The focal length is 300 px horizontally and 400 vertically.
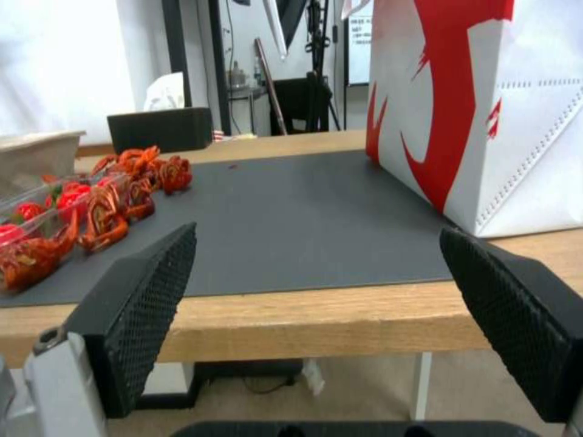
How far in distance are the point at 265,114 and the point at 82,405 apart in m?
2.502

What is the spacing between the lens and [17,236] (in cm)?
25.6

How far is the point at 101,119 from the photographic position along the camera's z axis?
79.9cm

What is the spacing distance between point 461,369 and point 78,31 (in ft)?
5.066

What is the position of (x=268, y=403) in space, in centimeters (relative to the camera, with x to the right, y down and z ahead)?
(-9.4, 52.1, 109.4)

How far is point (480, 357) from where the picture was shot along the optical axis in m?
1.216

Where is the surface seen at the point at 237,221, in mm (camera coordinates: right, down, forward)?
(-62, 3, 327)

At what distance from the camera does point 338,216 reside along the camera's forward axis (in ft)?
1.031

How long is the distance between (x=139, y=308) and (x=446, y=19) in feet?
0.938

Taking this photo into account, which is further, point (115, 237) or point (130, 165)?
point (130, 165)

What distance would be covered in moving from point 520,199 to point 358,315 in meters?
0.163

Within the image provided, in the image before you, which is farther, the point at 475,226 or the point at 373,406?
the point at 373,406

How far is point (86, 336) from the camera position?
0.067 metres

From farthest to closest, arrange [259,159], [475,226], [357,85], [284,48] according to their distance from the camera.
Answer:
[357,85]
[284,48]
[259,159]
[475,226]

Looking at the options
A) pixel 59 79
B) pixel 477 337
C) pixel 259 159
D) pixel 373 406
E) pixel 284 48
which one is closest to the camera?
pixel 477 337

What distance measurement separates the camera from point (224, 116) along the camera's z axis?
144.3cm

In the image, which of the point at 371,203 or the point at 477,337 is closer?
the point at 477,337

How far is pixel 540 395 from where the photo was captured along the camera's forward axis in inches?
2.90

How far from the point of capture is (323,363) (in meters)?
1.233

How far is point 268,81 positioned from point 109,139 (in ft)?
6.334

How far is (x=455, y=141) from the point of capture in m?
0.255

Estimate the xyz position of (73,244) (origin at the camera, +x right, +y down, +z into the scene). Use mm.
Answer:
(-214, 19, 283)

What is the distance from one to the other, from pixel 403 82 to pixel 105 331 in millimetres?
338
